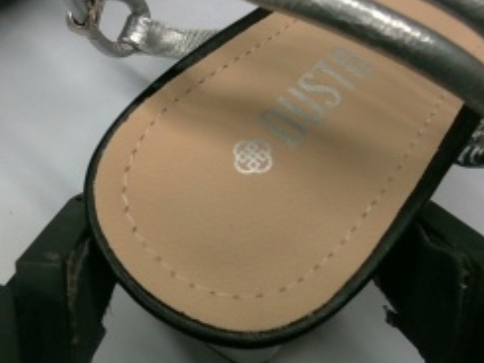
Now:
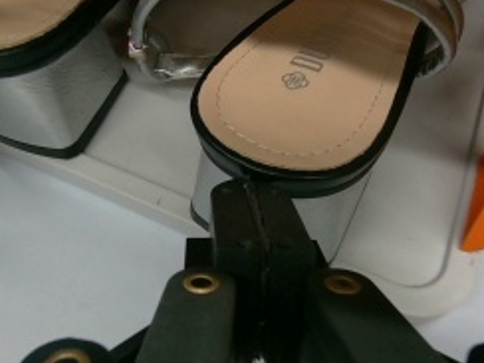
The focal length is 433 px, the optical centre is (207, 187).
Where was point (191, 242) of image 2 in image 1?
on the gripper
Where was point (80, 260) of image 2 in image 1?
out of view
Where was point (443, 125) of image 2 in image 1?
out of view
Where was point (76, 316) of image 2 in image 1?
out of view
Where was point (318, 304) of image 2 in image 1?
on the gripper
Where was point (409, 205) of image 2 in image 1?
out of view
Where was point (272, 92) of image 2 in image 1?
moved
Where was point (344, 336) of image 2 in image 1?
on the gripper
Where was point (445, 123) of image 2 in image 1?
out of view
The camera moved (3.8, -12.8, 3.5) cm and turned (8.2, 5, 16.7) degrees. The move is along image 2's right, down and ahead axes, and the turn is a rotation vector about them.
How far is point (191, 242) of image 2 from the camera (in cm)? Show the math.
In image 1: it moves with the camera, so can't triangulate
Depth by eye ~ 8.6 cm
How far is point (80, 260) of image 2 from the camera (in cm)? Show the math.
In image 1: out of view, so can't triangulate
Depth by eye ~ 16.2 cm
